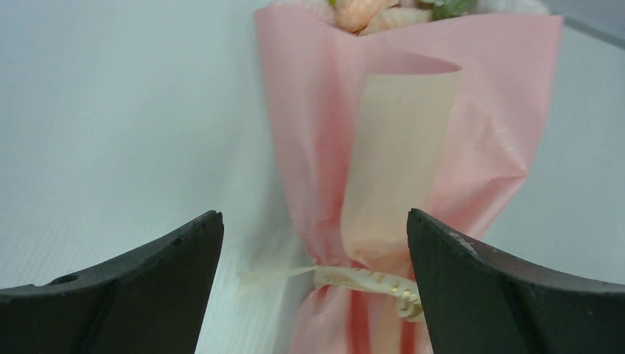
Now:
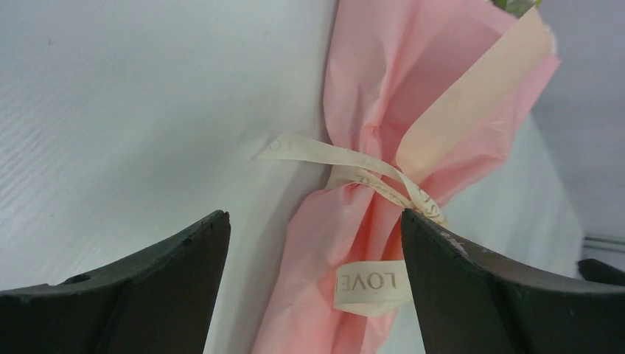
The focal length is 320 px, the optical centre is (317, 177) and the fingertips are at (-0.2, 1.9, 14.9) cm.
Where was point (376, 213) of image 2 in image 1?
[366, 307]
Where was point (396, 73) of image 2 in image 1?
[323, 162]
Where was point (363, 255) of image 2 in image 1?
[368, 353]
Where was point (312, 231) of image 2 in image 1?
[301, 346]
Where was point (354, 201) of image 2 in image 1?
[328, 306]
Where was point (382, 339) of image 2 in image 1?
out of view
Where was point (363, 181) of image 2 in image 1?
[330, 281]
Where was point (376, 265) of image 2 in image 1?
out of view
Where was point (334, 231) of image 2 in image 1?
[315, 343]
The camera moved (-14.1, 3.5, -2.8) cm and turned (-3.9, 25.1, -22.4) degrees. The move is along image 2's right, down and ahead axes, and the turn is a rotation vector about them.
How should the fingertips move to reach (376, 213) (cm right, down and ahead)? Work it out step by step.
Match in image 1: (366, 307)
Lens distortion: small
Corrected for the turn = (366, 307) rotated by (3.9, -25.1, 22.4) degrees = (175, 271)
Disparity in x = 175 - 376 = -201 px
Pixels from centre = 175 - 317 = -142 px
Depth = (focal length * move right - pixels from centre * move ahead) / disparity = (320 * (-14.1) - (-142) * (-2.8)) / (-201) = (-4512 - 397.6) / (-201) = -4909.6 / (-201) = 24.4 cm
Right of the camera = (x - centre x) * depth / focal length = (376 - 317) * 24.4 / 320 = 4.5 cm
Down from the camera = (y - centre y) * depth / focal length = (213 - 177) * 24.4 / 320 = 2.7 cm
From the fingertips = (right, down, depth) - fingertips = (4.5, 2.7, 24.4) - (-0.2, 1.9, 14.9) = (4.7, 0.8, 9.5) cm
Between the fingers? no
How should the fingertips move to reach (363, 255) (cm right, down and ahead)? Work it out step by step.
Match in image 1: (368, 353)
Lens distortion: small
Corrected for the turn = (368, 353) rotated by (3.9, -25.1, 22.4) degrees = (158, 316)
Disparity in x = 158 - 363 = -205 px
Pixels from centre = 158 - 317 = -159 px
Depth = (focal length * move right - pixels from centre * move ahead) / disparity = (320 * (-14.1) - (-159) * (-2.8)) / (-205) = (-4512 - 445.2) / (-205) = -4957.2 / (-205) = 24.2 cm
Right of the camera = (x - centre x) * depth / focal length = (363 - 317) * 24.2 / 320 = 3.5 cm
Down from the camera = (y - centre y) * depth / focal length = (255 - 177) * 24.2 / 320 = 5.9 cm
From the fingertips = (right, down, depth) - fingertips = (3.5, 5.9, 24.2) - (-0.2, 1.9, 14.9) = (3.7, 4.0, 9.3) cm
Between the fingers? no
